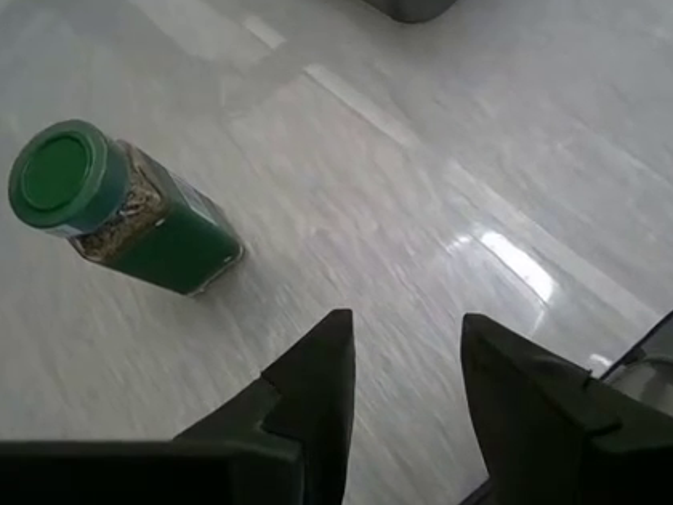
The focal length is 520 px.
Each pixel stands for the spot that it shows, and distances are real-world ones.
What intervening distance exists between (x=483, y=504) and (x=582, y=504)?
0.590ft

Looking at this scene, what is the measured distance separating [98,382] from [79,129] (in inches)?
6.11

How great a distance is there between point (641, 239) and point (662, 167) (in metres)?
0.038

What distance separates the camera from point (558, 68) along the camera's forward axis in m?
0.265

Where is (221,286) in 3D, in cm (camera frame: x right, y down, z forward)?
(-6.2, 1.8, 28.8)

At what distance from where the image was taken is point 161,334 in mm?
291

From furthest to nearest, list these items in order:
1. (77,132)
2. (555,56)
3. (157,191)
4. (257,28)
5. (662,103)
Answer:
(257,28) > (555,56) > (662,103) > (157,191) > (77,132)

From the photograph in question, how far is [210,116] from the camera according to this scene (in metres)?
0.324

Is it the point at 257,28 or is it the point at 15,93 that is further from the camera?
the point at 15,93

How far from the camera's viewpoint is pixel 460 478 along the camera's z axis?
0.226m

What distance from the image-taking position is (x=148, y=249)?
0.760 ft

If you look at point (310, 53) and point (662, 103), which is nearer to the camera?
point (662, 103)

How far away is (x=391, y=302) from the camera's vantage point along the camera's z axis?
25.7 cm

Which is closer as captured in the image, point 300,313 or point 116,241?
point 116,241

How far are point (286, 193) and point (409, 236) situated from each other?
76 millimetres

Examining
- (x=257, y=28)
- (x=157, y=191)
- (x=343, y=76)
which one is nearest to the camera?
(x=157, y=191)

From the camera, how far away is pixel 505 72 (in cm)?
27.4

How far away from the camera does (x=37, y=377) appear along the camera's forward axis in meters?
0.307

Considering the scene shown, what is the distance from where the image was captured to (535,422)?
0.233ft

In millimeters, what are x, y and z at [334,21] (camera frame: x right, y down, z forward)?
(-1, -142, 316)

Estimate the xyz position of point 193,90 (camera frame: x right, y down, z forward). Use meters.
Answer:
(-0.092, -0.104, 0.334)

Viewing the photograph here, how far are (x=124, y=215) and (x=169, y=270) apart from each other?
4.7 centimetres

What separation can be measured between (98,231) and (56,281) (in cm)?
13.8
